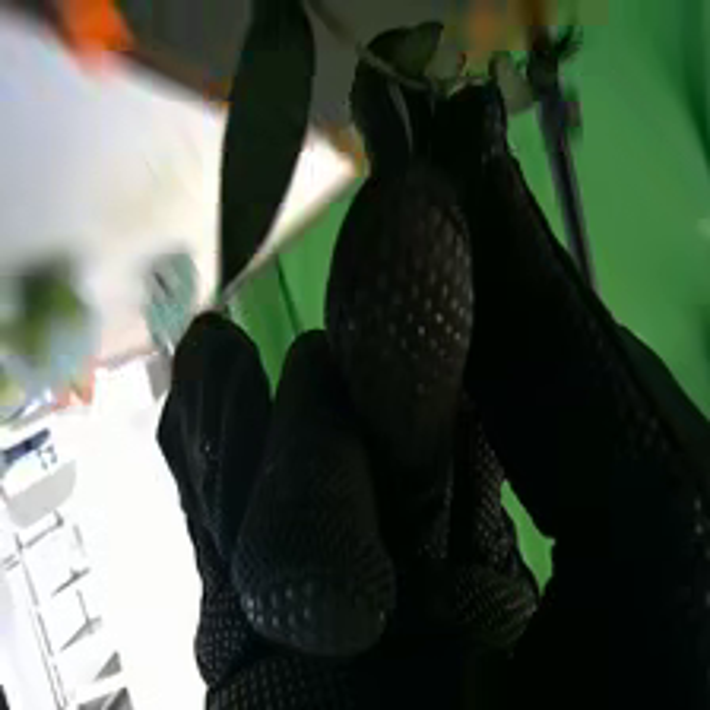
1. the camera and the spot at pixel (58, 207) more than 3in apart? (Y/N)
Y
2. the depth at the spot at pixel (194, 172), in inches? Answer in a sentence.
The spot at pixel (194, 172) is at a depth of 7.5in.
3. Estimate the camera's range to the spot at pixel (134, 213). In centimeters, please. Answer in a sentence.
Measured from the camera, the spot at pixel (134, 213) is 18.7cm away.
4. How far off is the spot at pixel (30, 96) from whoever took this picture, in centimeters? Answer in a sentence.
The spot at pixel (30, 96) has a depth from the camera of 10.9cm.
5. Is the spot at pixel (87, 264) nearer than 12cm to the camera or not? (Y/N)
N
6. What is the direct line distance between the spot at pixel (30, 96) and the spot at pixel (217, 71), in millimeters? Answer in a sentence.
From the spot at pixel (30, 96) to the spot at pixel (217, 71) it is 60mm.
